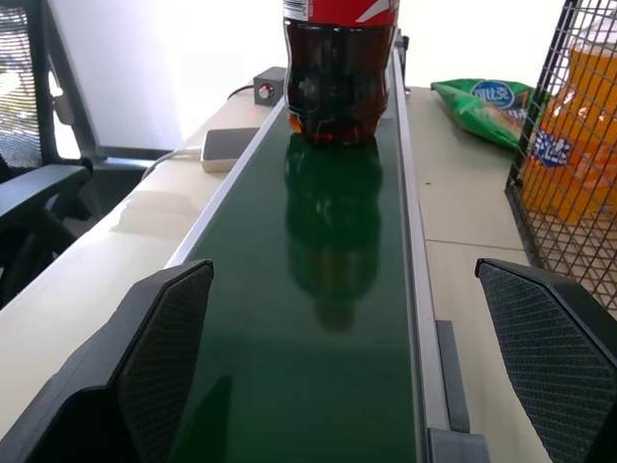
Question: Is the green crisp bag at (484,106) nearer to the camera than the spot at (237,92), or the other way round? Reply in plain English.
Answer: The green crisp bag at (484,106) is in front.

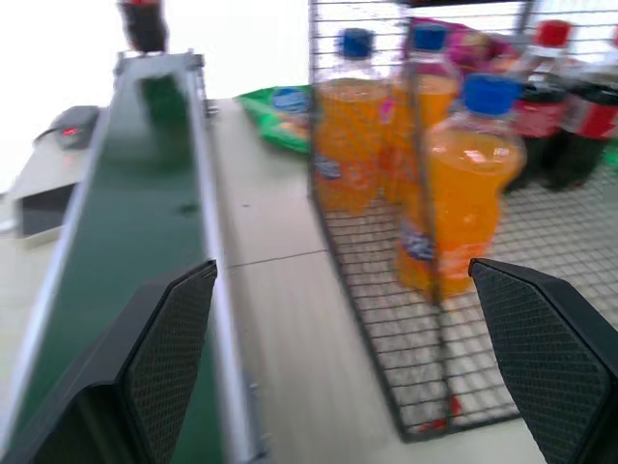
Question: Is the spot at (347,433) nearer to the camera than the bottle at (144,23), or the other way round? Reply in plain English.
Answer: The spot at (347,433) is in front.

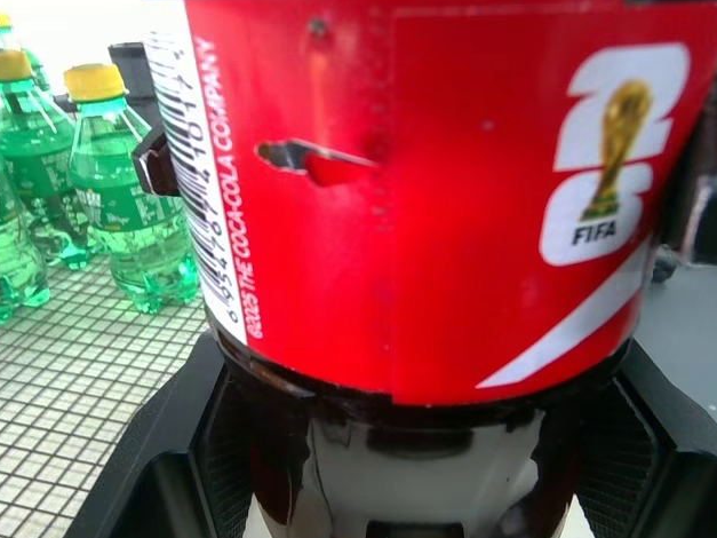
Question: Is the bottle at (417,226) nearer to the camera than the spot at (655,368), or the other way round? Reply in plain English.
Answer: The bottle at (417,226) is in front.

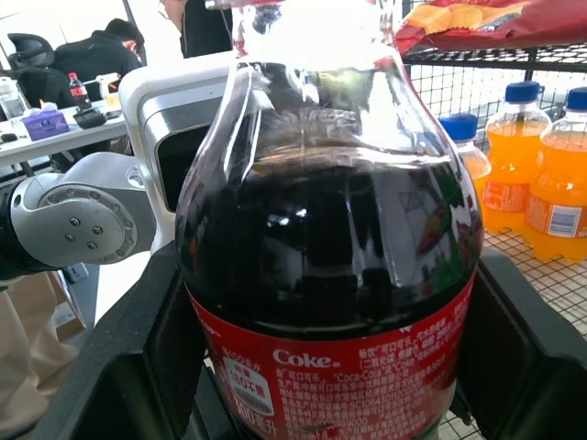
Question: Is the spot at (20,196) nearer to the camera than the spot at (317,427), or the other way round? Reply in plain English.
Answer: The spot at (317,427) is in front.

